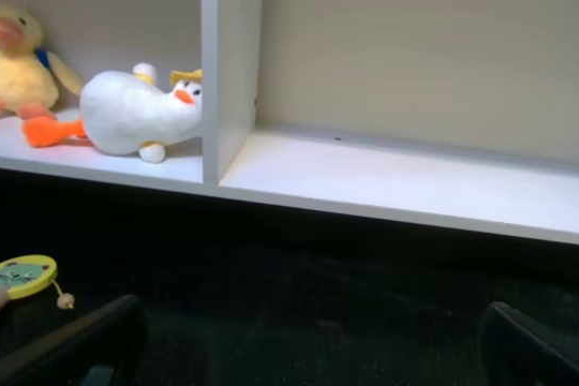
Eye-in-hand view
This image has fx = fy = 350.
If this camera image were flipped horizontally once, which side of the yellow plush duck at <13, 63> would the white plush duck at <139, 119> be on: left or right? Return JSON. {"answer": "left"}
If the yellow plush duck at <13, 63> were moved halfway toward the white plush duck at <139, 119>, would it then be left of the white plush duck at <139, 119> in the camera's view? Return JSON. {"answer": "yes"}
